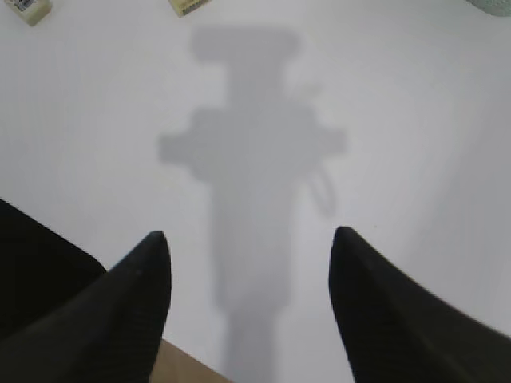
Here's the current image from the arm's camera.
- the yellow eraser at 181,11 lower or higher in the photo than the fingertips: Higher.
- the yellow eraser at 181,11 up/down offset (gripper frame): Up: 2.5 inches.
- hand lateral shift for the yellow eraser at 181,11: Left: 2.0 inches.
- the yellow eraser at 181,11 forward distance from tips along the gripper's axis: 9.4 inches.
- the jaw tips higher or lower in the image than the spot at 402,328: Higher.
